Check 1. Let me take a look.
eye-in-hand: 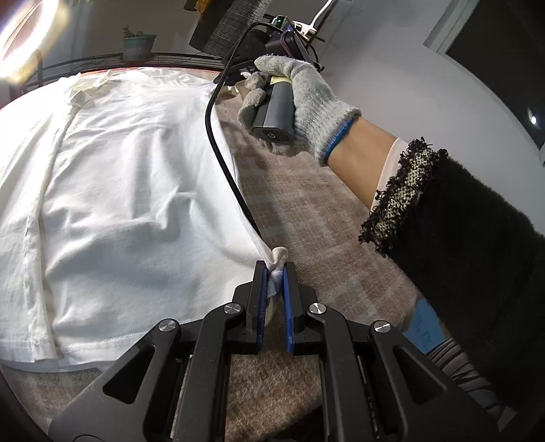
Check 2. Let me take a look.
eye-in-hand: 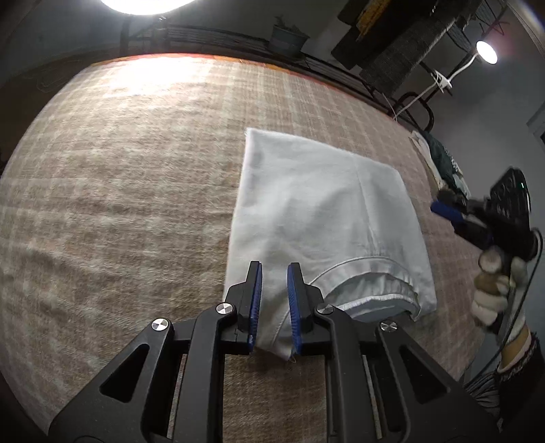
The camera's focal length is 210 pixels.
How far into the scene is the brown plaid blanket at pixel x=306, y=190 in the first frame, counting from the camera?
26.9 cm
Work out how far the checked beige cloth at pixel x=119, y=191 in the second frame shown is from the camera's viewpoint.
15.5 cm
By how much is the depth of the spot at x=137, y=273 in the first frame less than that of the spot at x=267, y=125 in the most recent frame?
12.5 cm
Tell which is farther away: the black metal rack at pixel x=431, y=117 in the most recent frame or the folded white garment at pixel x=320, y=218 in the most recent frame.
the black metal rack
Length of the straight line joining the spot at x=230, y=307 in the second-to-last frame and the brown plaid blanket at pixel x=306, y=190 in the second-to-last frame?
21.4 cm
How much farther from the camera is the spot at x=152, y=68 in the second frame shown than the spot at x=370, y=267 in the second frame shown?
7.2 cm
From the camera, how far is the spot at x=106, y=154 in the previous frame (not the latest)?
16.7 cm
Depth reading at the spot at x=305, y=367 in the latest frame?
14.4 cm
